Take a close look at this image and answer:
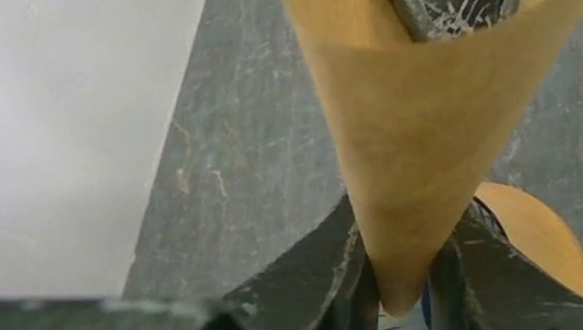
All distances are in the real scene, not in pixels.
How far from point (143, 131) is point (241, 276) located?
9.27 inches

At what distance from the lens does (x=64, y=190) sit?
0.737m

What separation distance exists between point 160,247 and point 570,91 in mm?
475

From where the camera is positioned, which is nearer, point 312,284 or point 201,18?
point 312,284

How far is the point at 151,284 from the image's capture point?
2.456ft

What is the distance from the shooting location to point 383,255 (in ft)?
0.362

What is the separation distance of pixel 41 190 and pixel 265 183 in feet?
0.760

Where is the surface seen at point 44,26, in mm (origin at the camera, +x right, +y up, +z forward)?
(-250, 145, 713)

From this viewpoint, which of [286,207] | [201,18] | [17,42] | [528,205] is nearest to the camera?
[528,205]

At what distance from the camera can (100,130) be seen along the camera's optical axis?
0.759 meters

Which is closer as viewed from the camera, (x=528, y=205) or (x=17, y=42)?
(x=528, y=205)

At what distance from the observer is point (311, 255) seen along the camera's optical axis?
0.313ft

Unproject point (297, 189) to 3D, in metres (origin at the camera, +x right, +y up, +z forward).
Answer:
(0.008, -0.022, 0.638)

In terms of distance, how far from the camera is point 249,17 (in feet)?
2.514

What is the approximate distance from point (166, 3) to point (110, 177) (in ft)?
0.705

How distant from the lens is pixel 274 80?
0.704m

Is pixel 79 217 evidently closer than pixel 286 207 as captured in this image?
No

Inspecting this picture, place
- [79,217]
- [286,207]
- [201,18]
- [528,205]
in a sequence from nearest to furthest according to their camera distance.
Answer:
[528,205] < [286,207] < [79,217] < [201,18]

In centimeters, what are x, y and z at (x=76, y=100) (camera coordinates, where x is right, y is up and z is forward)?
(-22.4, 7.1, 74.0)

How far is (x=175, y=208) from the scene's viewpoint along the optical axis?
756 mm

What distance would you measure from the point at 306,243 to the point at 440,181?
2.2 centimetres

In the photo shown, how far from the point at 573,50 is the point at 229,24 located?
0.437 m

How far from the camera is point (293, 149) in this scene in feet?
2.155
